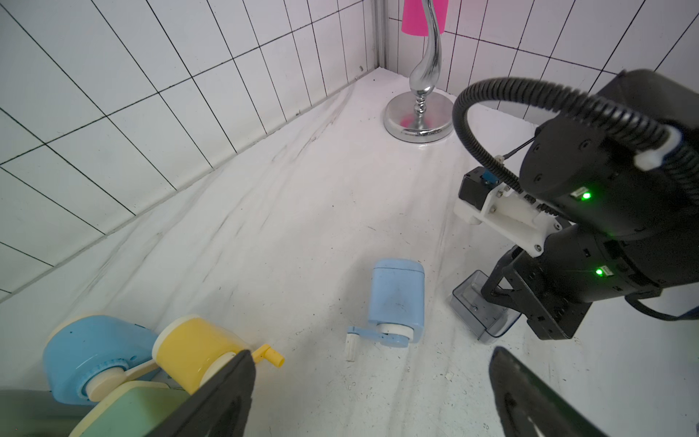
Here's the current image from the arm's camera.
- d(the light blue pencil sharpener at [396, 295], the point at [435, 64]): 0.381 m
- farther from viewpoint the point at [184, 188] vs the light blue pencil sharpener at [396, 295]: The point at [184, 188]
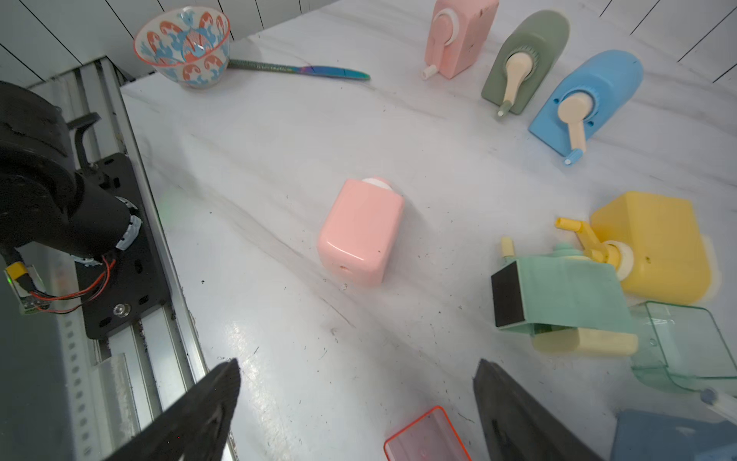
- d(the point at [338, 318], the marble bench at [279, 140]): 0.217 m
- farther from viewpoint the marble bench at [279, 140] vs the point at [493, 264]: The marble bench at [279, 140]
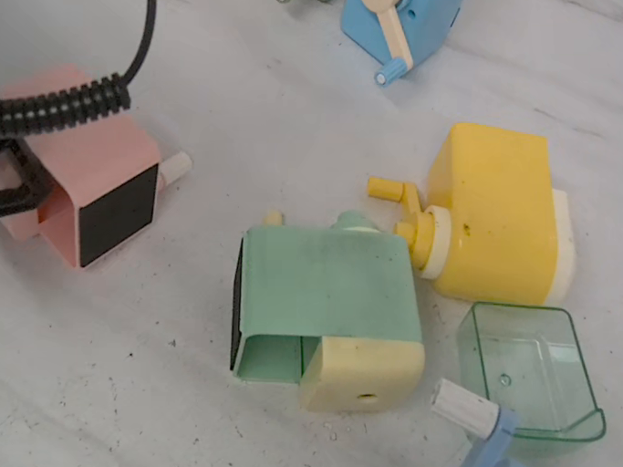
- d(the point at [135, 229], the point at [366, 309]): 0.127 m
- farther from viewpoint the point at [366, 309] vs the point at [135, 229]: The point at [135, 229]
